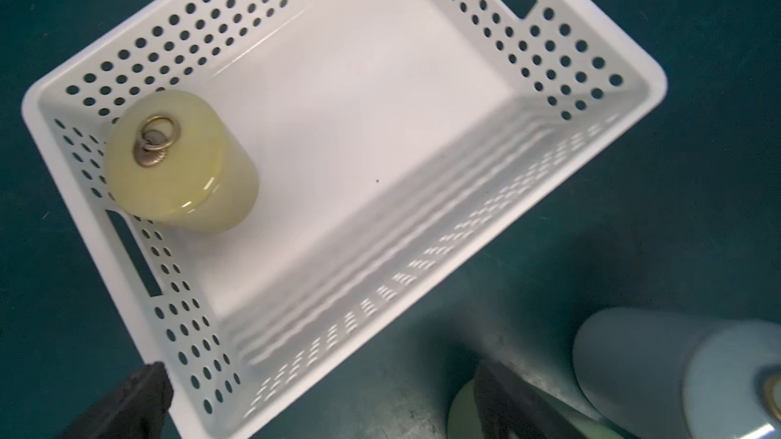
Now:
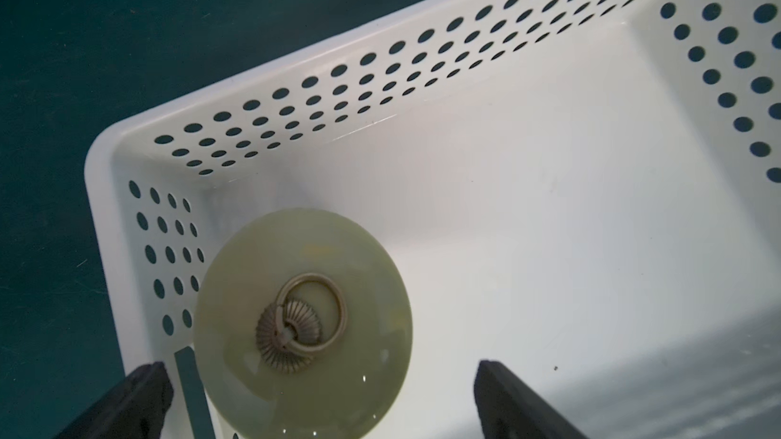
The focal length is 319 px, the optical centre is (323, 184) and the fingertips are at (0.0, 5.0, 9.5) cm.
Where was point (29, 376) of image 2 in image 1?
[23, 301]
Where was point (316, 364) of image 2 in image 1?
[168, 156]
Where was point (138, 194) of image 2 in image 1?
[63, 126]
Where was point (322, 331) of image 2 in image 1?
[167, 139]
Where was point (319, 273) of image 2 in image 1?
[161, 114]
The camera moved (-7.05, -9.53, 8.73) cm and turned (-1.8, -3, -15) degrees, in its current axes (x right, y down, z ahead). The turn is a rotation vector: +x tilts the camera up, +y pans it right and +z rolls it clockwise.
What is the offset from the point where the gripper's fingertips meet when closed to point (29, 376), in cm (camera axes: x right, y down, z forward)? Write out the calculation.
In image 1: (23, 301)
Lens distortion: small
Without the rotation = (23, 301) rotated by (1.8, 3, 15) degrees = (37, 210)
Disparity in y = 210 − 376 = -166 px
Pixels from centre = 210 − 184 = 26 px
Depth = (focal length × move down − pixels from centre × move ahead) / disparity = (319 × (-9.53) − 26 × 8.73) / (-166) = (-3040.07 − 226.98) / (-166) = -3267.05 / (-166) = 19.7 cm
Right of the camera ≈ -18.3 cm
Down from the camera ≈ 11.0 cm
From the fingertips = (right, down, depth) − fingertips = (-18.3, 11.0, 19.7) − (0.0, 5.0, 9.5) = (-18.3, 6.0, 10.2) cm
Between the fingers? no
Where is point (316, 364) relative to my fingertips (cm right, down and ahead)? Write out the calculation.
In image 1: (168, 156)
Lens distortion: small
Without the rotation = (168, 156) rotated by (1.8, 3, 15) degrees = (201, 110)
Disparity in y = 110 − 364 = -254 px
Pixels from centre = 110 − 184 = -74 px
Depth = (focal length × move down − pixels from centre × move ahead) / disparity = (319 × (-9.53) − (-74) × 8.73) / (-254) = (-3040.07 − (-646.02)) / (-254) = -2394.05 / (-254) = 9.4 cm
Right of the camera ≈ -0.2 cm
Down from the camera ≈ 4.9 cm
From the fingertips = (right, down, depth) − fingertips = (-0.2, 4.9, 9.4) − (0.0, 5.0, 9.5) = (-0.2, -0.1, -0.1) cm
Between the fingers? yes
